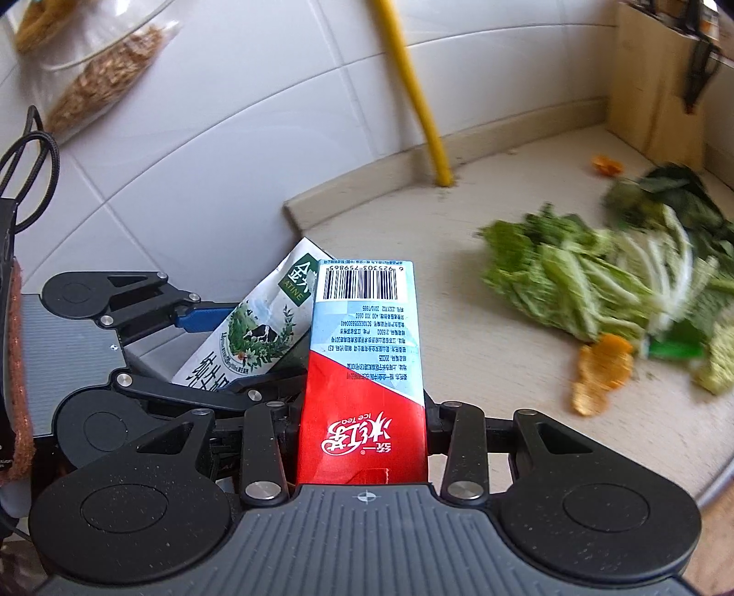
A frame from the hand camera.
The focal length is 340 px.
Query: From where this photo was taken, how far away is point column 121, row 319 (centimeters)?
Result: 13.8cm
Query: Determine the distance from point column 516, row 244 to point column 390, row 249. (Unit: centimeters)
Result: 14.2cm
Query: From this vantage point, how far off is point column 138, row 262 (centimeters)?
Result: 40.4cm
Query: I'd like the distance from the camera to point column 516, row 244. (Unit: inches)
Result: 9.4in
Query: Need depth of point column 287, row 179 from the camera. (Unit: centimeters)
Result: 39.3cm
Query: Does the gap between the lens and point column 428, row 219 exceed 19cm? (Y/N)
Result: Y
